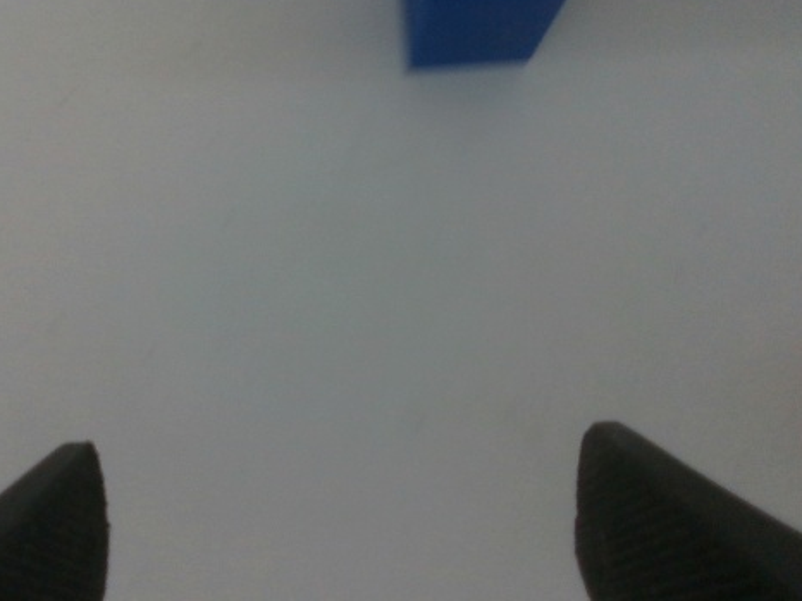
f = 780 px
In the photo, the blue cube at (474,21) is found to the right of the gripper.
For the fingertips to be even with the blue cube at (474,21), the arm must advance 20.7 centimetres.
